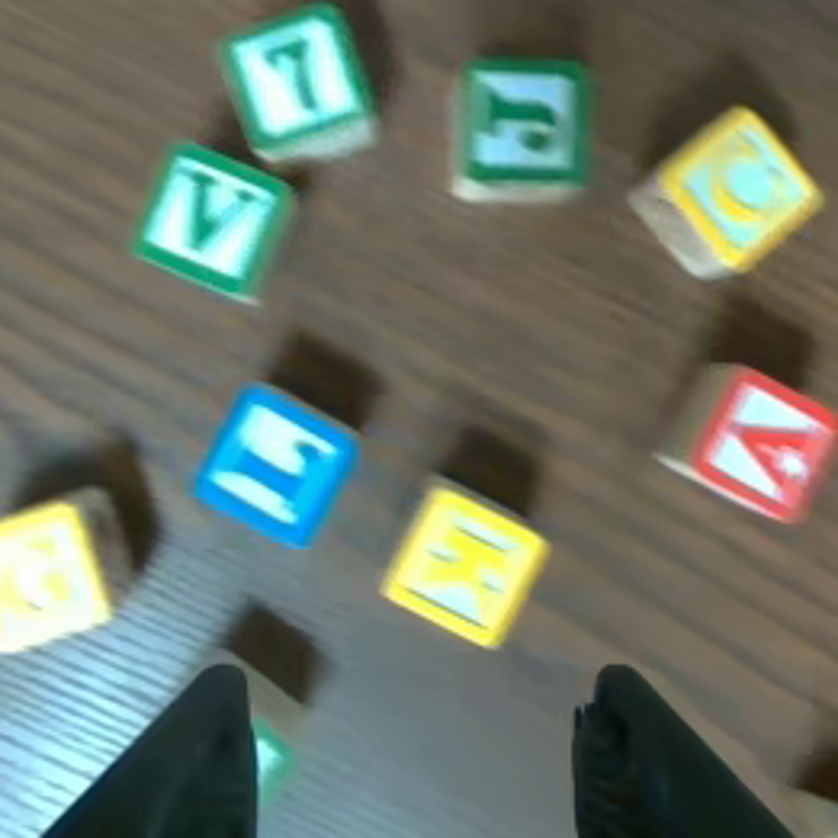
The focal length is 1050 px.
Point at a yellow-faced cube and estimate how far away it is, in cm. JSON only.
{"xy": [470, 563], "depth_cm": 25.4}
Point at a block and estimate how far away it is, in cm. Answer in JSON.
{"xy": [727, 197], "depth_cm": 25.6}
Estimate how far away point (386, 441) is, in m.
0.283
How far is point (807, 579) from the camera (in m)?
0.287
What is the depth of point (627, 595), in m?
0.285
